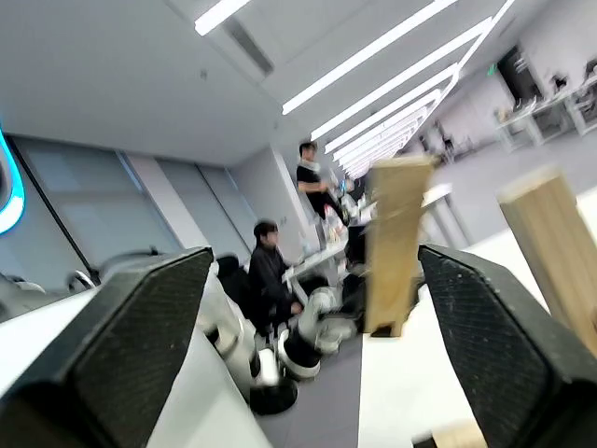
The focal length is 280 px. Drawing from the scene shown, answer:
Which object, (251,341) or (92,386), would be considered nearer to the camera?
(92,386)

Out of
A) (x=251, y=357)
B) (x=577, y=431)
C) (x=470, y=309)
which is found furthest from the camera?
(x=251, y=357)

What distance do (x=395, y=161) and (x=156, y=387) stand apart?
0.130 m

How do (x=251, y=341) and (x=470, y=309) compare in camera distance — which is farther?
(x=251, y=341)

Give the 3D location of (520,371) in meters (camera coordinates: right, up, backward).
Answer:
(0.041, -0.026, -0.055)

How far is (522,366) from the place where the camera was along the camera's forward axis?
0.177 ft

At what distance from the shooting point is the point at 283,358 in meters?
0.399

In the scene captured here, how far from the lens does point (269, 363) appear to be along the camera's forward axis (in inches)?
16.01

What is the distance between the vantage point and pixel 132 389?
65mm

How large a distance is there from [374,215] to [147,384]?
12.4cm

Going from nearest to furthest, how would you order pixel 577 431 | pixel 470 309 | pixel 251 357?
pixel 577 431 < pixel 470 309 < pixel 251 357

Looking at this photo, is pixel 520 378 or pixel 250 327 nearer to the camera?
pixel 520 378

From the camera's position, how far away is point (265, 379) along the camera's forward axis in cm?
39.5

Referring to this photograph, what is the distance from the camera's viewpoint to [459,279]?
0.074 m

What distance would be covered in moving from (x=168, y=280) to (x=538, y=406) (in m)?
0.084

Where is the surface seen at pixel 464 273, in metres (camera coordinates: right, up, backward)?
(0.039, -0.009, -0.072)

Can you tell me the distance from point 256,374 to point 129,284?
1.252ft

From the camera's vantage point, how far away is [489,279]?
0.212 feet

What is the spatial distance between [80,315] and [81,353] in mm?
10

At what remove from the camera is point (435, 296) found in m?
0.089

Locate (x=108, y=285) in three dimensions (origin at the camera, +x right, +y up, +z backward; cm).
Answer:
(-4.7, -1.1, -6.7)

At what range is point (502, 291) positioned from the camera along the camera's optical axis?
0.062 meters

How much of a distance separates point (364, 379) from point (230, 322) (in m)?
0.269
